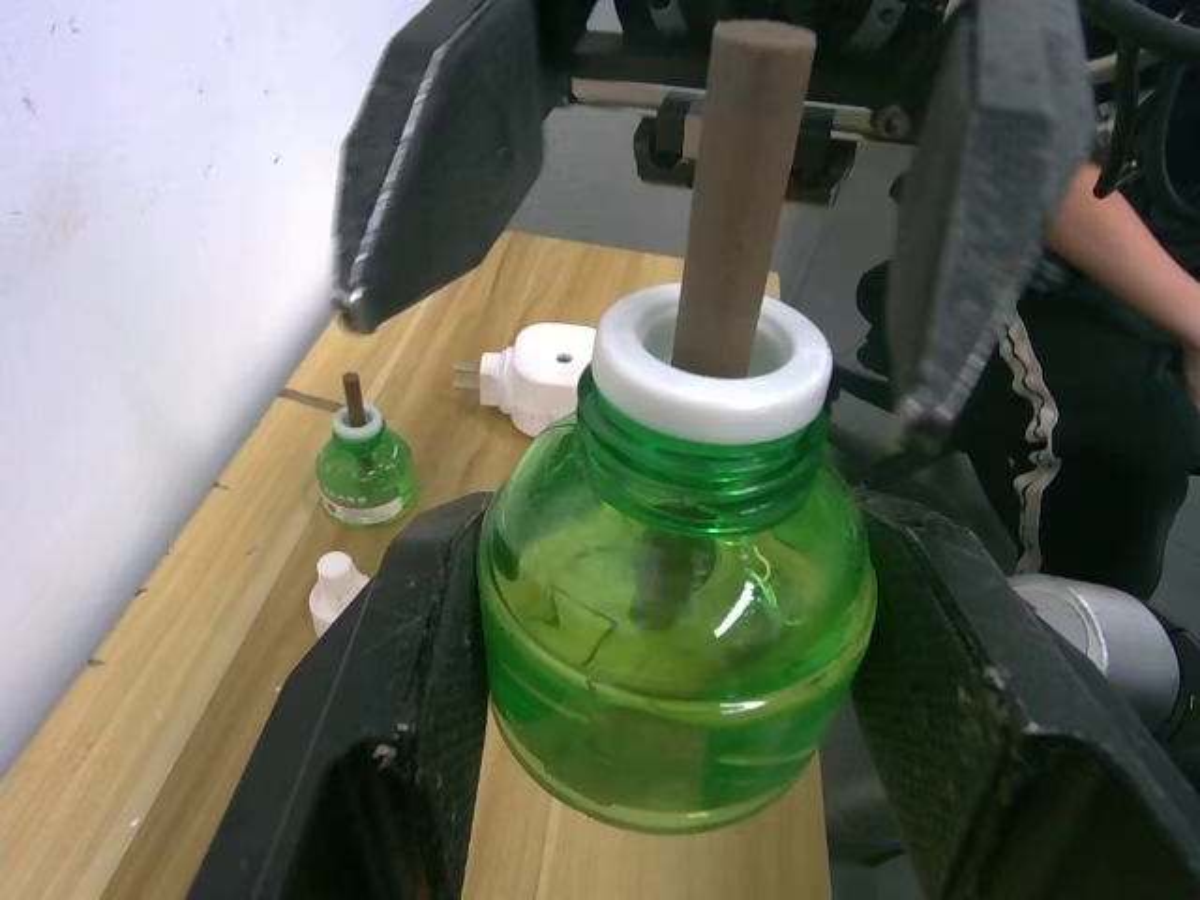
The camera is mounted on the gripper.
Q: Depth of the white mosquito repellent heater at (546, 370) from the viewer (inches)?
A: 14.2 inches, roughly.
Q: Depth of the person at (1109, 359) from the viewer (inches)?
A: 34.4 inches, roughly.
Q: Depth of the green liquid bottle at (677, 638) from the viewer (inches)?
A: 2.7 inches, roughly.
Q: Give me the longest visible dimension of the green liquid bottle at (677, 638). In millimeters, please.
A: My estimate is 57 millimeters.
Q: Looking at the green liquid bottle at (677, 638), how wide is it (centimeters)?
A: About 3.9 centimeters, judging by the image.
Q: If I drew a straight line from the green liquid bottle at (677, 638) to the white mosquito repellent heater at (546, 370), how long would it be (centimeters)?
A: Straight line: 29.9 centimeters.
